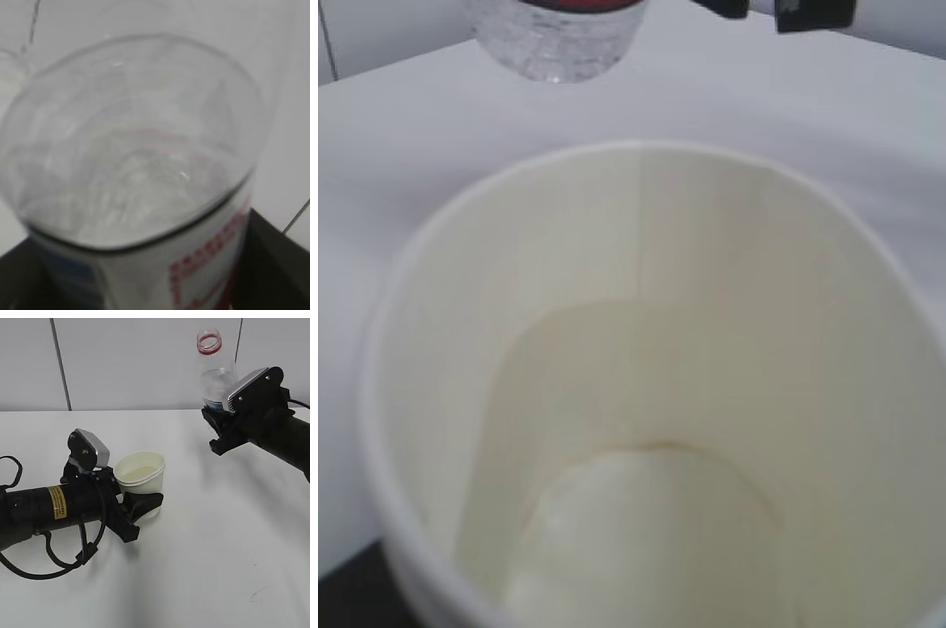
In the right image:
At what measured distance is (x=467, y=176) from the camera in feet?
1.09

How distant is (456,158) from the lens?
13.60 inches

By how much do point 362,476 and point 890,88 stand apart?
1.561 ft

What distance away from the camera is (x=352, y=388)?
215 millimetres

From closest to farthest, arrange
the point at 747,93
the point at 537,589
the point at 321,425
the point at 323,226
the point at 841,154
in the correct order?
the point at 537,589 < the point at 321,425 < the point at 323,226 < the point at 841,154 < the point at 747,93

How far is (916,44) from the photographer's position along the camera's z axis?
60.5 cm

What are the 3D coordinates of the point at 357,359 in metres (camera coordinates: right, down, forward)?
(-0.095, 0.015, 0.226)

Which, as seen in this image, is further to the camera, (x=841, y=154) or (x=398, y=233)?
(x=841, y=154)

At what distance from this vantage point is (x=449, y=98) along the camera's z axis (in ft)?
1.33

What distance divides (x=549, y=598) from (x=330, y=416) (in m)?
0.10

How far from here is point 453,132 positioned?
36.8 cm

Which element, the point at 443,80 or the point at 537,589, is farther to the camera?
the point at 443,80

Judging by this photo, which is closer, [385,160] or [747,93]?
[385,160]

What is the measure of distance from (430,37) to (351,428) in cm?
36.2

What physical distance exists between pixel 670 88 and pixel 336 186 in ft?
0.79

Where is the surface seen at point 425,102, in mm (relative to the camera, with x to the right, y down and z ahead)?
(-127, -130, 396)

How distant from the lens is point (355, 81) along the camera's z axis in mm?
412

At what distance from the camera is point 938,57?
23.56 inches

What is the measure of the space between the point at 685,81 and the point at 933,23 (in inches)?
11.29

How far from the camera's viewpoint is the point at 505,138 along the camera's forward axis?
370mm

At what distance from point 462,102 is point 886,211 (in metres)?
0.26

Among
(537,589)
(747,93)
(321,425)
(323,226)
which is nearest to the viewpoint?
(537,589)

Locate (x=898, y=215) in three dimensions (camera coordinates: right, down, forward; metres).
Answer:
(0.142, -0.053, 0.340)
